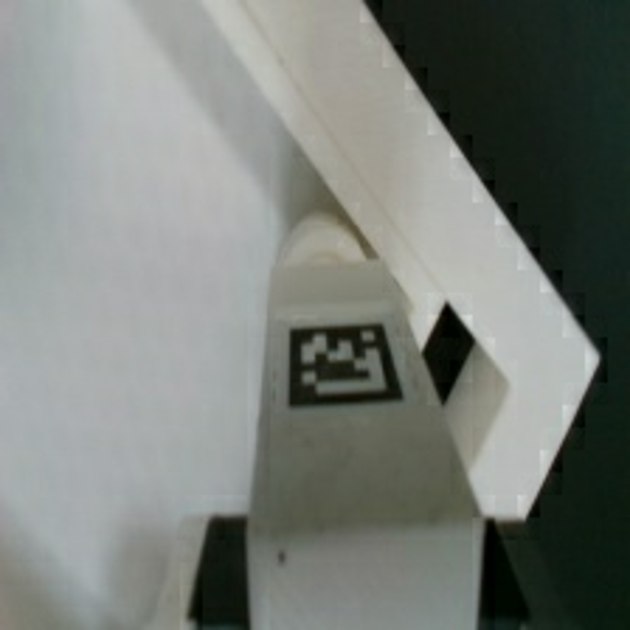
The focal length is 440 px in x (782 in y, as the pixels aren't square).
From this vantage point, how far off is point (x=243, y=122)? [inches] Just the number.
5.9
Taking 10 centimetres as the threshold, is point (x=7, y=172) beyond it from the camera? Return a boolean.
true
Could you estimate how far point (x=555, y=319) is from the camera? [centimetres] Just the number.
13.3
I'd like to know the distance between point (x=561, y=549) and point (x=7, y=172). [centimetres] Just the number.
21.6
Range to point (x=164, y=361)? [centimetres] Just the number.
15.9
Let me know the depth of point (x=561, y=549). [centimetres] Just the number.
17.5
